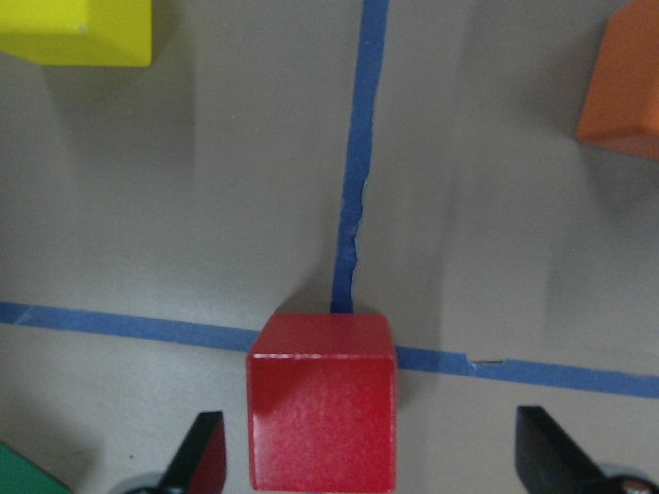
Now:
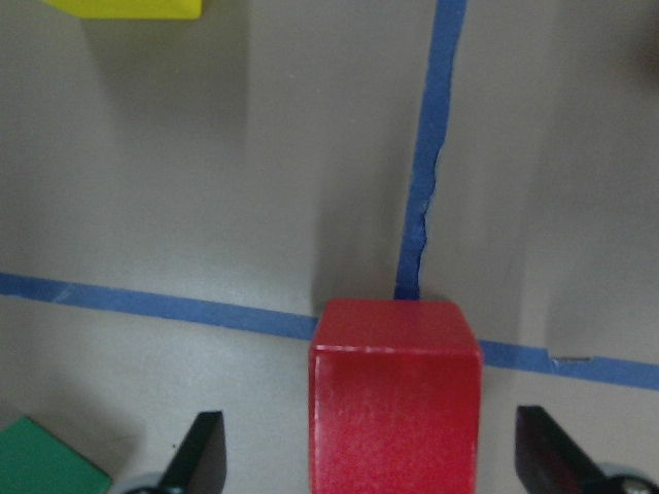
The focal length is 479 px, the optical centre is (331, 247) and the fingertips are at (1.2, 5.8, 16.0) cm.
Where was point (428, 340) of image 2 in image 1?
[352, 346]
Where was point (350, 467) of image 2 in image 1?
[285, 462]
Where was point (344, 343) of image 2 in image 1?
[278, 351]
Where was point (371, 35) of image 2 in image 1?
[301, 82]
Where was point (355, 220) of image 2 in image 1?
[293, 243]
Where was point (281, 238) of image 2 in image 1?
[227, 260]
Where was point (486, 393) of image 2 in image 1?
[415, 394]
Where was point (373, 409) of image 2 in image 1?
[304, 408]
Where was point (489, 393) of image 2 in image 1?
[418, 395]
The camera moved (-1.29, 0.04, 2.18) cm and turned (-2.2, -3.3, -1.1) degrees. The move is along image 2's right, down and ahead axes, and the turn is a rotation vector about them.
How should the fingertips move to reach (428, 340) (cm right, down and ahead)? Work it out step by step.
Same point in image 1: (352, 346)
Lens distortion: small
Without the rotation = (352, 346) rotated by (2.2, 3.3, 1.1) degrees = (378, 328)
Parallax in x = 378 - 428 = -50 px
Pixels from centre = 378 - 331 = 47 px
Depth = (focal length · move right - pixels from centre · move ahead) / parallax = (479 · (-1.29) - 47 · 2.18) / (-50) = (-617.91 - 102.46) / (-50) = -720.37 / (-50) = 14.4 cm
Right of the camera = (x - centre x) · depth / focal length = (428 - 331) · 14.4 / 479 = 2.9 cm
Down from the camera = (y - centre y) · depth / focal length = (340 - 247) · 14.4 / 479 = 2.8 cm
From the fingertips = (right, down, depth) - fingertips = (2.9, 2.8, 14.4) - (1.2, 5.8, 16.0) = (1.7, -3.0, -1.6) cm
Between the fingers? no
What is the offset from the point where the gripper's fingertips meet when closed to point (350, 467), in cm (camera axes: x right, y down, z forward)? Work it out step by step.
Same point in image 1: (285, 462)
Lens distortion: small
Without the rotation = (285, 462) rotated by (2.2, 3.3, 1.1) degrees = (309, 439)
Parallax in x = 309 - 350 = -41 px
Pixels from centre = 309 - 331 = -22 px
Depth = (focal length · move right - pixels from centre · move ahead) / parallax = (479 · (-1.29) - (-22) · 2.18) / (-41) = (-617.91 - (-47.96)) / (-41) = -569.95 / (-41) = 13.9 cm
Right of the camera = (x - centre x) · depth / focal length = (350 - 331) · 13.9 / 479 = 0.6 cm
Down from the camera = (y - centre y) · depth / focal length = (467 - 247) · 13.9 / 479 = 6.4 cm
From the fingertips = (right, down, depth) - fingertips = (0.6, 6.4, 13.9) - (1.2, 5.8, 16.0) = (-0.6, 0.6, -2.1) cm
Between the fingers? yes
